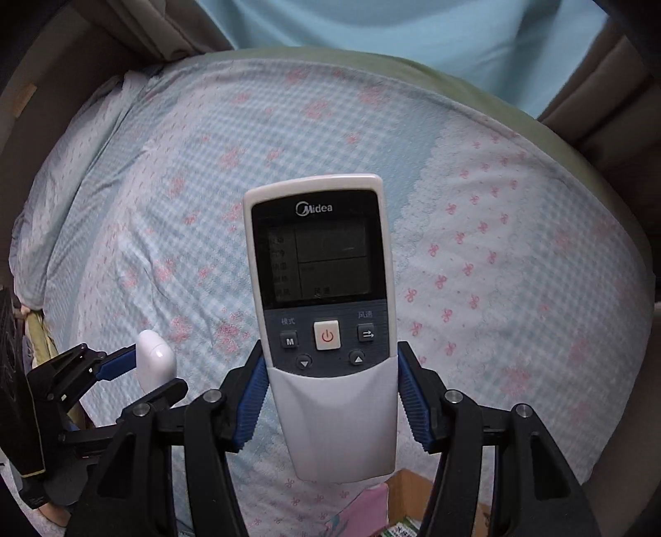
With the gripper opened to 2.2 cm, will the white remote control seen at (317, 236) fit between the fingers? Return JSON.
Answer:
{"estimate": false}
